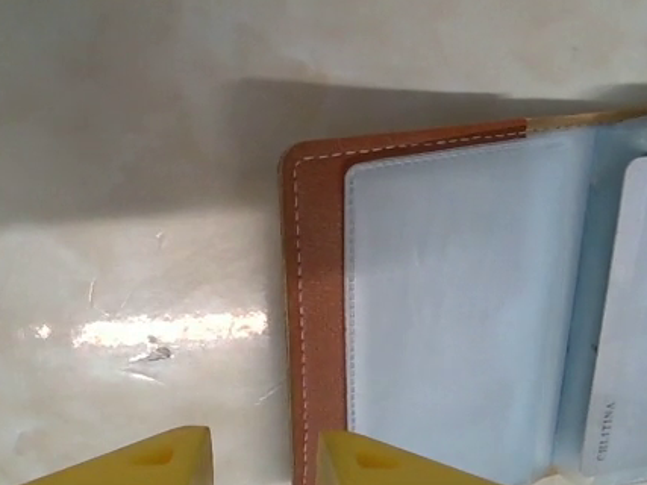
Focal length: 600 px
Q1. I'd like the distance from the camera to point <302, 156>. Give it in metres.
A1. 0.12 m

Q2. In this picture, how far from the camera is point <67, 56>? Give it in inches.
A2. 5 in

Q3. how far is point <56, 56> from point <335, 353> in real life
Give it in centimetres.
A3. 9 cm

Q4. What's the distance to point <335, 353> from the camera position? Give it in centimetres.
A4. 13 cm

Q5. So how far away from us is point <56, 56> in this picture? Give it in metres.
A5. 0.12 m

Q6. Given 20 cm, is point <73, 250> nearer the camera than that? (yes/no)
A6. Yes

